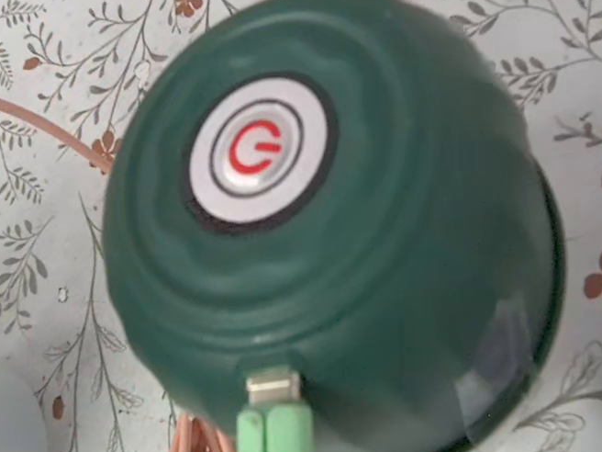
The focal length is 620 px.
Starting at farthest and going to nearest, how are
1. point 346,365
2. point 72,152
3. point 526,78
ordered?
point 72,152 > point 526,78 > point 346,365

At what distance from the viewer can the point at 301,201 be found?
10.2 cm

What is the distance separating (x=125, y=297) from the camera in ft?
0.361

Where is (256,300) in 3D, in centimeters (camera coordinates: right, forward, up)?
(-0.7, 9.9, -1.1)

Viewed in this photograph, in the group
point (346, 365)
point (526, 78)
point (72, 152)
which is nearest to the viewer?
point (346, 365)

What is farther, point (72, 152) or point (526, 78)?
point (72, 152)

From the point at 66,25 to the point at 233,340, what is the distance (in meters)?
0.266

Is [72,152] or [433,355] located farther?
[72,152]

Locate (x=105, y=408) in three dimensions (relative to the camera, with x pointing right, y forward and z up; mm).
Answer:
(-75, 234, -64)

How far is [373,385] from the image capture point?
3.97 inches

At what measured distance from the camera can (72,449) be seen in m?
0.234

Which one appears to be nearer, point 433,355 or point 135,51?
point 433,355

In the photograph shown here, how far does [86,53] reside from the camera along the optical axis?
0.985 feet

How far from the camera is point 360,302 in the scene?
9.7 cm

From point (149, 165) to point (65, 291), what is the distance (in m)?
0.166

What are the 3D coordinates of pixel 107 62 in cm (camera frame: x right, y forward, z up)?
(-9.4, 29.3, 7.4)

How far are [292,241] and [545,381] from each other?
0.115 meters

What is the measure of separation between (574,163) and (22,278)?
0.226 metres

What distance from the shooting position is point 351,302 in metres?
0.097

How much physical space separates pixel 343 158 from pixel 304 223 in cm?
1.2

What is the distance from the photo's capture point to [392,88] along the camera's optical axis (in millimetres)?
102

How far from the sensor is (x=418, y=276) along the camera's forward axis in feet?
0.320
